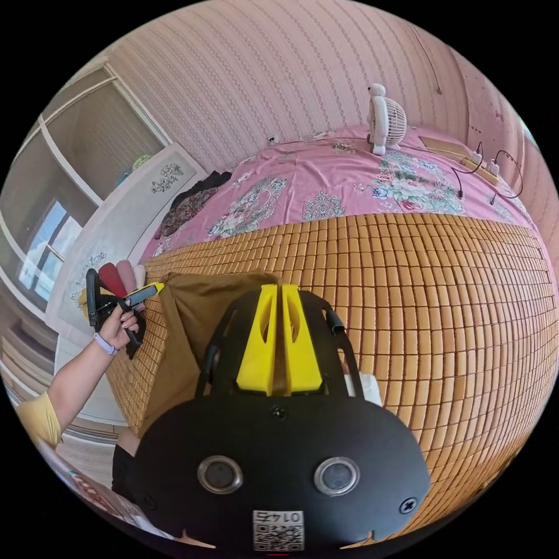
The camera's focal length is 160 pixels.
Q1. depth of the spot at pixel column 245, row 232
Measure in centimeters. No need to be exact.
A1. 49 centimeters.

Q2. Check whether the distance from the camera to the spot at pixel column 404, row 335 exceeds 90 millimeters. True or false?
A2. True.

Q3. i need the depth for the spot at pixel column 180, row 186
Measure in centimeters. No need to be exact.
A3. 109 centimeters.

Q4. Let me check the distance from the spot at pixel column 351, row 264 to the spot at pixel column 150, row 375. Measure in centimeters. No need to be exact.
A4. 61 centimeters.

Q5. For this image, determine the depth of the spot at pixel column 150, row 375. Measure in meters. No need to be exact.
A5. 0.35 meters.

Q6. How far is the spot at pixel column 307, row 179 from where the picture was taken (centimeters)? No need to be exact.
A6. 51 centimeters.

